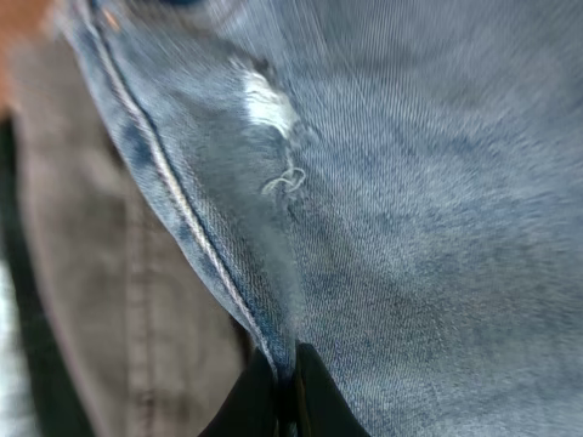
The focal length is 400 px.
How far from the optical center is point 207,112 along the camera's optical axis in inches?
5.03

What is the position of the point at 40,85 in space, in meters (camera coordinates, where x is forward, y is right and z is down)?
(0.132, -0.086, -0.046)

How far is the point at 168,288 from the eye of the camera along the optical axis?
0.12 metres

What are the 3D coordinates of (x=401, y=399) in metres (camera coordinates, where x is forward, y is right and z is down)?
(0.121, 0.034, 0.055)

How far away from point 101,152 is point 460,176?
11.7 centimetres

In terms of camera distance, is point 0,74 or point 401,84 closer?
point 401,84

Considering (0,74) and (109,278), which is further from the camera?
(0,74)

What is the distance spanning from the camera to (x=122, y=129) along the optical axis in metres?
0.13

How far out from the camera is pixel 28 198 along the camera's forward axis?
0.13 m

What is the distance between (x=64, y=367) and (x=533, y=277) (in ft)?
0.48

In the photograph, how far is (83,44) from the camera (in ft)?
0.43

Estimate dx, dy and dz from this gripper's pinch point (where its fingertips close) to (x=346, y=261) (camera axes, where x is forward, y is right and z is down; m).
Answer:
(0.031, 0.020, -0.021)

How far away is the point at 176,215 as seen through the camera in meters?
0.12

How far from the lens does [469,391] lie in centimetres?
12.2

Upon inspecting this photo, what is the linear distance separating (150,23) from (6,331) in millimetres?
116

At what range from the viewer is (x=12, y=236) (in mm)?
133

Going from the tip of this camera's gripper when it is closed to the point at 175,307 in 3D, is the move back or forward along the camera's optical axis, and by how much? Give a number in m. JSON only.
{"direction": "forward", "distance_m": 0.024}

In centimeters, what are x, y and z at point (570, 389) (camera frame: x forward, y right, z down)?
(12.1, 8.5, 5.2)

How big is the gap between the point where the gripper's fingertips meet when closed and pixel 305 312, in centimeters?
2.9

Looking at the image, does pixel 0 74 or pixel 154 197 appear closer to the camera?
pixel 154 197

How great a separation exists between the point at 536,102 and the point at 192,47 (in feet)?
0.38

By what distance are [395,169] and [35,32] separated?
0.15 meters

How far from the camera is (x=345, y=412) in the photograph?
0.200 ft

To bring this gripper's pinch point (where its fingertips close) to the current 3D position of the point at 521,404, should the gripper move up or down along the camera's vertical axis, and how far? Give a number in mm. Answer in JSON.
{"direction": "down", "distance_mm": 23}

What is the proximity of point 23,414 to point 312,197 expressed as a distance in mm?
117
